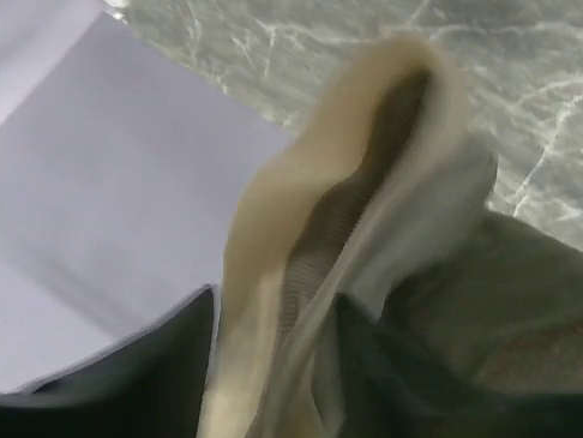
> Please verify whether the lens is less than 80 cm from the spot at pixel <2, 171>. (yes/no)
yes
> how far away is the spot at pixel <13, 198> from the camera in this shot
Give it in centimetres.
62.7 cm
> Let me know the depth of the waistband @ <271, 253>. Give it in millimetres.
162 mm
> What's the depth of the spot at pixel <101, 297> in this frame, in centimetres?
59.4 cm
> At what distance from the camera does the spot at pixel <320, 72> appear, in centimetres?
47.1 cm
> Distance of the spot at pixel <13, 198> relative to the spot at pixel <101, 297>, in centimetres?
18.4 cm
